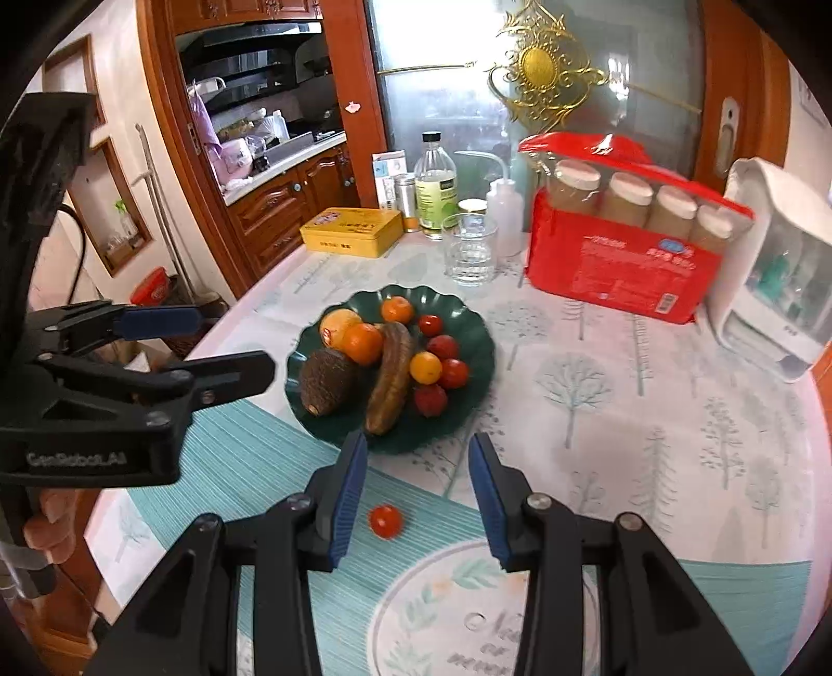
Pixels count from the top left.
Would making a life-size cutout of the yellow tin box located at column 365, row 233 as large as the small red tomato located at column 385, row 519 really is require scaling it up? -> No.
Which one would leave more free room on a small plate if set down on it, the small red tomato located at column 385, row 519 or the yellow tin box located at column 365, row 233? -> The small red tomato.
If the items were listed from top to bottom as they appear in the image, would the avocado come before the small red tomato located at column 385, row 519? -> Yes.
